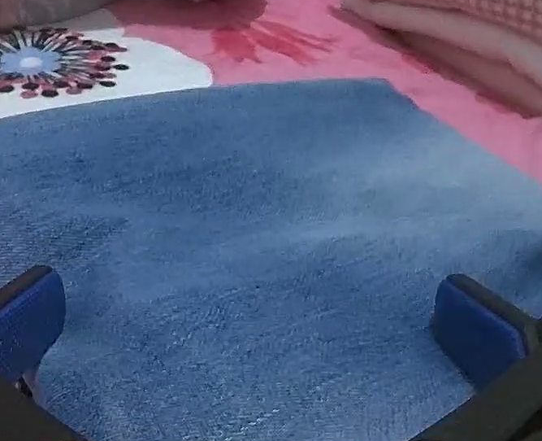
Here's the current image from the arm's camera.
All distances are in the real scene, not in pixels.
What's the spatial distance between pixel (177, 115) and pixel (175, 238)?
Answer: Approximately 6.7 cm.
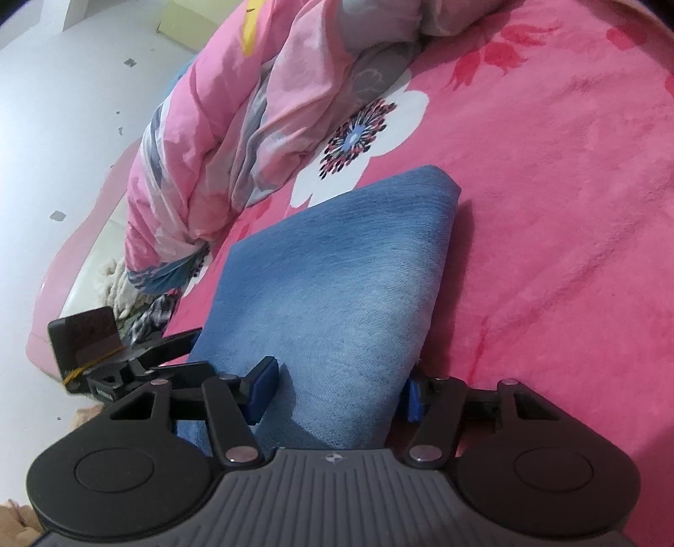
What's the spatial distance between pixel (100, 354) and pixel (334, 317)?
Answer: Approximately 25.4 cm.
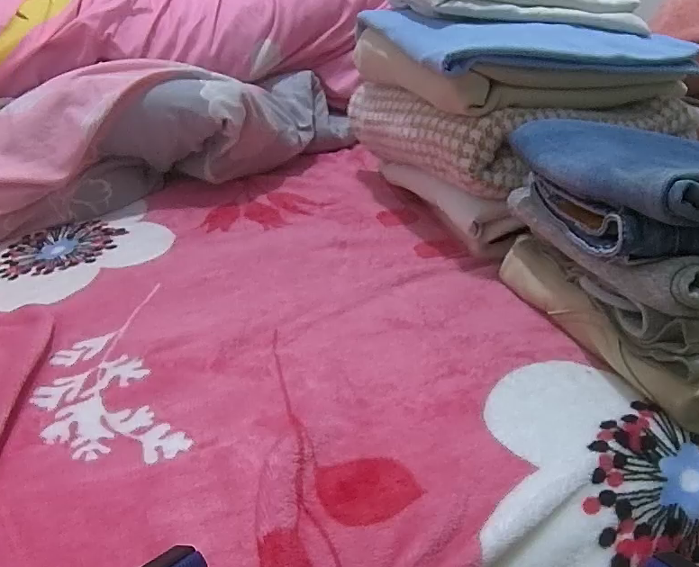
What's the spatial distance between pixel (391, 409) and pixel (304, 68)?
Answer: Approximately 59.9 cm.
